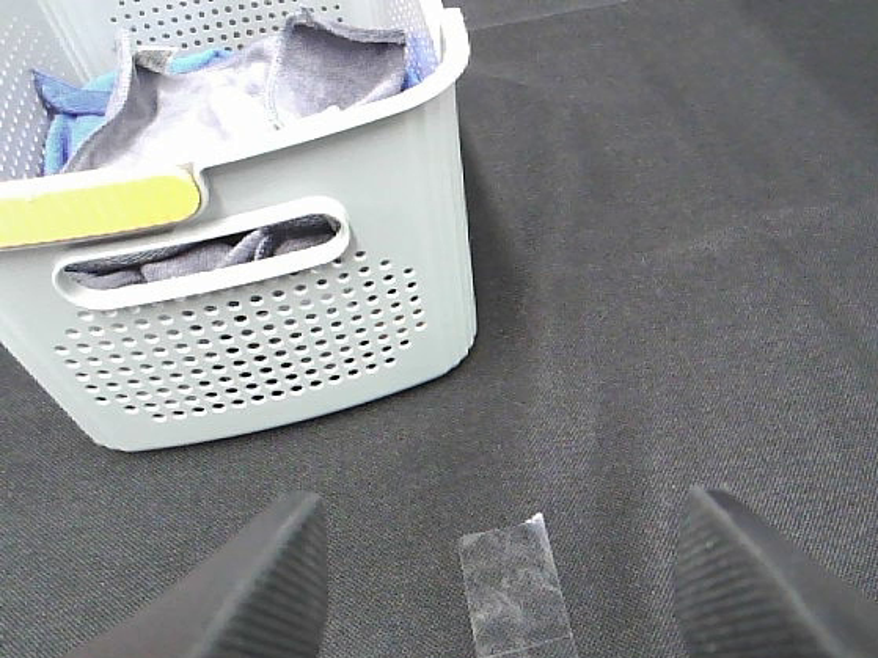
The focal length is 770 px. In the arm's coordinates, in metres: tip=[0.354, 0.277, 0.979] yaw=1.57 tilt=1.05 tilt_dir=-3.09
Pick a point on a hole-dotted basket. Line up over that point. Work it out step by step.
Hole-dotted basket: at (283, 346)
Where the gripper would land: below the image
Gap right in the image ≈ -0.119 m
Gap up in the image ≈ 0.189 m
Image right, in the arm's axes = (cos(yaw), sin(yaw)) = (cos(1.57), sin(1.57)) = (0.001, 1.000)
Image up, in the arm's axes = (-sin(yaw), cos(yaw)) = (-1.000, 0.001)
Move = gap right * image right + gap up * image up = -0.119 * (0.001, 1.000) + 0.189 * (-1.000, 0.001) = (-0.189, -0.119) m
Goal = tip + move = (0.354, 0.277) + (-0.189, -0.119) = (0.165, 0.158) m
Distance to move = sqrt((-0.189)^2 + (-0.119)^2) = 0.223 m
Already lined up (within 0.02 m)? 0.223 >= 0.02, so no
